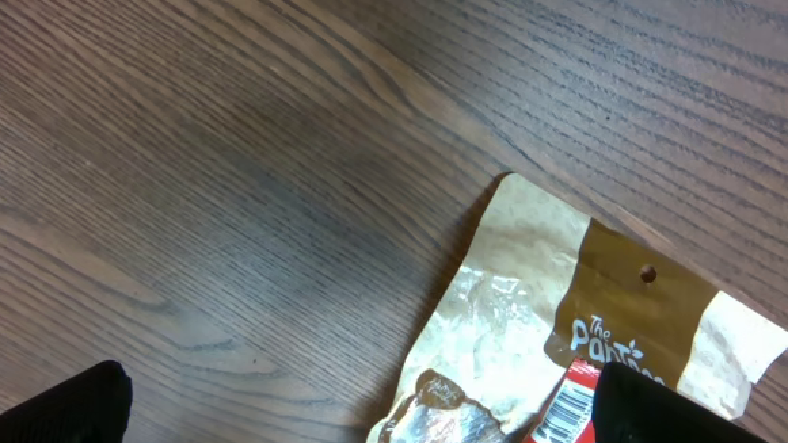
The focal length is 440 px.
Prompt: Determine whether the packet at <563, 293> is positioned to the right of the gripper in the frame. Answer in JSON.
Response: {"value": true}

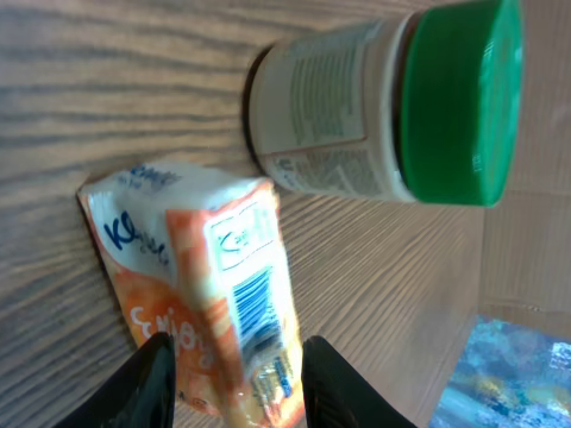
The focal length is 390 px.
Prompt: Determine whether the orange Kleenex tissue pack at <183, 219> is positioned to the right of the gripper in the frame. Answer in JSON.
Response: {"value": false}

